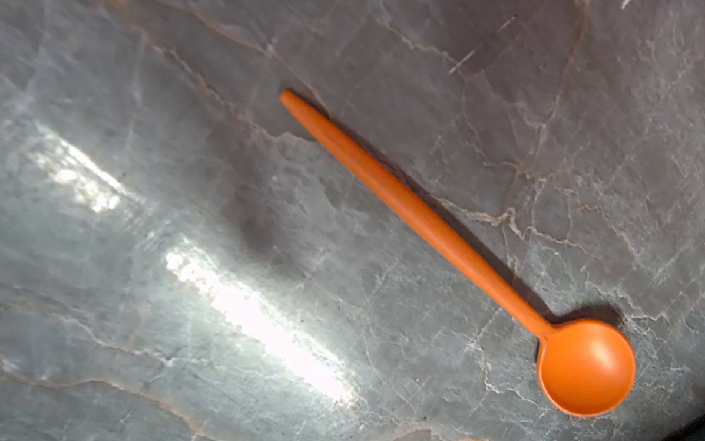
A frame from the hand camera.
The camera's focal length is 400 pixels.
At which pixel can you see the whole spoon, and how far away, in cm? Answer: (436, 223), 13cm
